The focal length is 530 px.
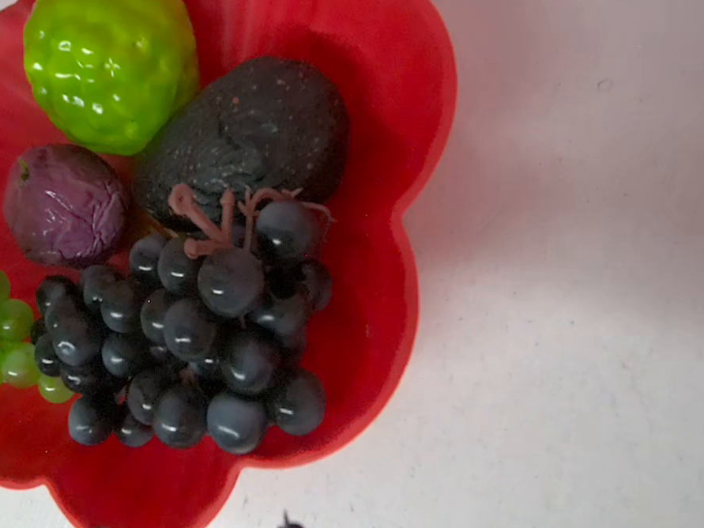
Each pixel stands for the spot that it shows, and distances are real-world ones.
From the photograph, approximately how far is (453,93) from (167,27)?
116 millimetres

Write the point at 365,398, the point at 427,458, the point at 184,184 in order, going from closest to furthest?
1. the point at 365,398
2. the point at 184,184
3. the point at 427,458

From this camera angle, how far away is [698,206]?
0.20m

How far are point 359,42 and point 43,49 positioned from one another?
0.13 metres

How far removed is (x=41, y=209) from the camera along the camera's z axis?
0.671ft

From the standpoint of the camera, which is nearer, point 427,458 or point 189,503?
point 189,503

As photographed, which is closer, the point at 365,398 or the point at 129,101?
the point at 365,398

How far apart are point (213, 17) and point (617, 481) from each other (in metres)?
0.23

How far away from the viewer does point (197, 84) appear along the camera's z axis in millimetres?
226

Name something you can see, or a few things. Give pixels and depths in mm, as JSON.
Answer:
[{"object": "small purple round fruit", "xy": [66, 205], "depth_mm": 207}, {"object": "black avocado", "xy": [244, 131], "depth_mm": 186}, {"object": "bumpy lime-green ball", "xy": [111, 53], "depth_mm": 192}, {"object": "red flower-shaped fruit bowl", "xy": [390, 109], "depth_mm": 193}]

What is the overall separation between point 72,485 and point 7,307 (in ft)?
0.24

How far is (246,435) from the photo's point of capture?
6.29 inches

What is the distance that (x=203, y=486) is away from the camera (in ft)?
0.58

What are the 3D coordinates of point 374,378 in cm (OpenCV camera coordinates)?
(0.4, 3.2, 16.9)

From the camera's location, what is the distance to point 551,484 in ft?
0.66

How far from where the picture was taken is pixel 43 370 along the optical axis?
0.645 feet

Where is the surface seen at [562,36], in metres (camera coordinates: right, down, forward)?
(0.071, -0.077, 0.220)

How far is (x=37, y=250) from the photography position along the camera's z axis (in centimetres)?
21.0
